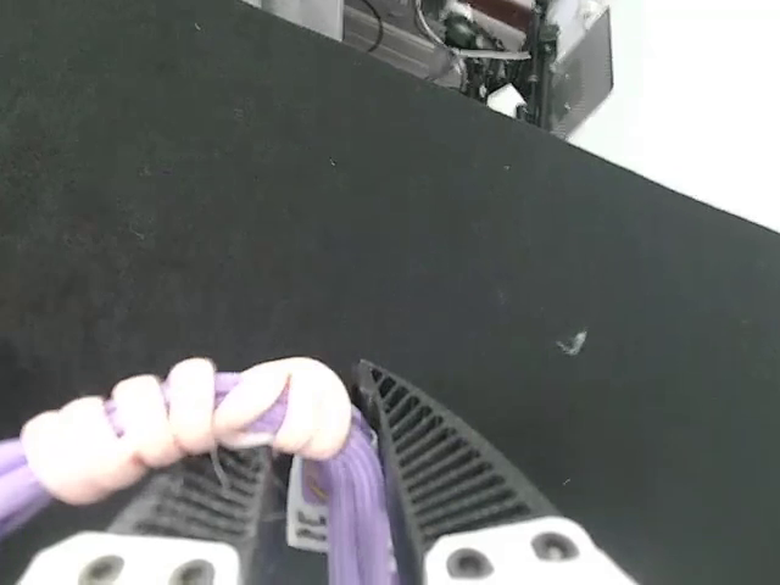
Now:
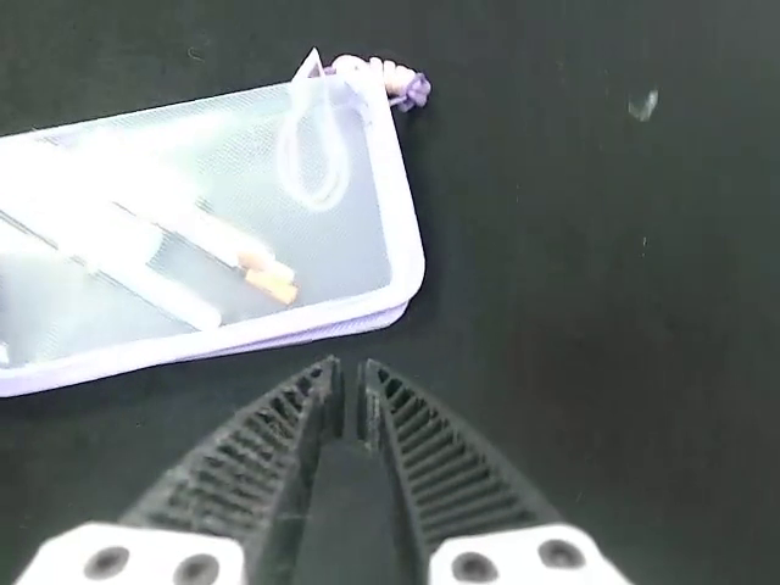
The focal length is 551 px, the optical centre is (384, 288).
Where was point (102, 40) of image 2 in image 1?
[18, 194]
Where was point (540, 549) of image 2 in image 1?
on the gripper
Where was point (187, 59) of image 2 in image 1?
[108, 228]
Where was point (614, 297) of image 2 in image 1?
hidden
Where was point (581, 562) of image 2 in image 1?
on the gripper
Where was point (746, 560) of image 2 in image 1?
out of view
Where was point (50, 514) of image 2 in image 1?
out of view
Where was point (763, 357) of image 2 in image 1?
out of view
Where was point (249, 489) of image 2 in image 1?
on the gripper
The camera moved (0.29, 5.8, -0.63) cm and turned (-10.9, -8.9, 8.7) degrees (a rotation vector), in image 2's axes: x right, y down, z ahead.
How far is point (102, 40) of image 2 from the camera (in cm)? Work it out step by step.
Same point in image 1: (18, 194)
Lens distortion: small
With the camera's turn undone = (18, 194) rotated by (10.9, 8.9, -8.7) degrees = (102, 144)
Shift in y = 144 - 40 = 104 px
Pixels from centre = 144 - 288 = -144 px
Depth = (focal length * move down - pixels from centre * move ahead) / shift = (551 * 5.8 - (-144) * (-0.63)) / 104 = (3195.8 - 90.72) / 104 = 3105.08 / 104 = 29.9 cm
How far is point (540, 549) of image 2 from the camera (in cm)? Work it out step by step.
Same point in image 1: it moves with the camera, so can't triangulate
Depth ≈ 7.6 cm
